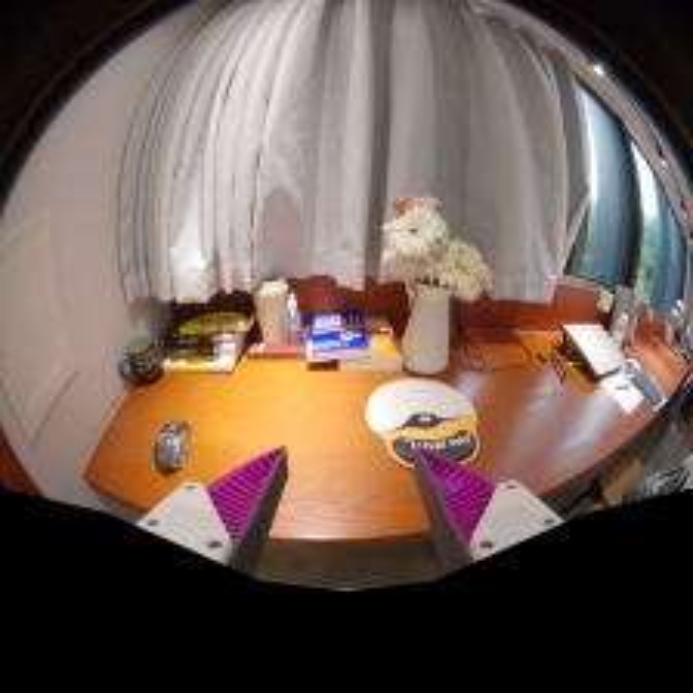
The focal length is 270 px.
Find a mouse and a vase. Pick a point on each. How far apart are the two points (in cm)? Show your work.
Mouse: pixel (171, 447), depth ≈ 37.8 cm
Vase: pixel (428, 323), depth ≈ 58.5 cm
Offset in the image plane ≈ 54.2 cm
Depth offset = 58.5 - 37.8 = 20.7 cm
Straight-line distance = sqrt(offset in the image plane^2 + depth offset^2) = sqrt(54.2^2 + 20.7^2) = 58.0 cm
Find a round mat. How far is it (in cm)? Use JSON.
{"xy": [422, 413], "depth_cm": 51.5}
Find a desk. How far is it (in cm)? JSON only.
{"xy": [310, 434], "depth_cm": 47.2}
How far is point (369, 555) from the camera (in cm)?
85.3
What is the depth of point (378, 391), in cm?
57.0
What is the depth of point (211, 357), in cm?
62.2
